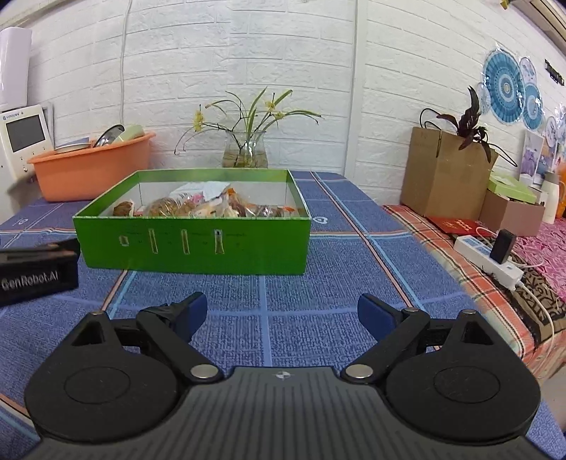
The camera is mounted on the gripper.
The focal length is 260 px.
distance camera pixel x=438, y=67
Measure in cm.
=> Around 61.6 cm
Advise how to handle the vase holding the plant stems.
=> Gently, keeping it upright.
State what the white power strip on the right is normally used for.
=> It is used to supply electricity to several plugged-in devices from one outlet.
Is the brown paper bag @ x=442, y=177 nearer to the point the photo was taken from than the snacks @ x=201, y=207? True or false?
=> False
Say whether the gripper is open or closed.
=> Open.
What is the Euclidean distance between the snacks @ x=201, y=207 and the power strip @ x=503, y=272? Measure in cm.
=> Around 56.1 cm
